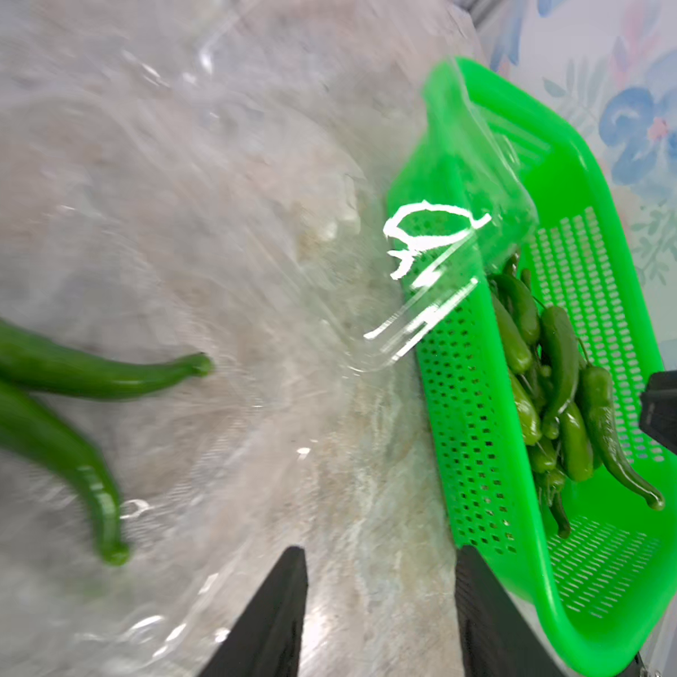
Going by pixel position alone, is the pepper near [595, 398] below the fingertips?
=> No.
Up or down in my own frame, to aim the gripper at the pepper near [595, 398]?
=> The gripper should go down.
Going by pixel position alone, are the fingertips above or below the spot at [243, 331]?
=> The fingertips appear below the spot at [243, 331] in the image.
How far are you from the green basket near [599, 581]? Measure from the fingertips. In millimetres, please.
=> My estimate: 263 mm.
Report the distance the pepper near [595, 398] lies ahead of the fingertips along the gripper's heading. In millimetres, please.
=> Approx. 169 mm.
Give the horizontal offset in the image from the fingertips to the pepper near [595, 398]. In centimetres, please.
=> 15.7 cm right or so.
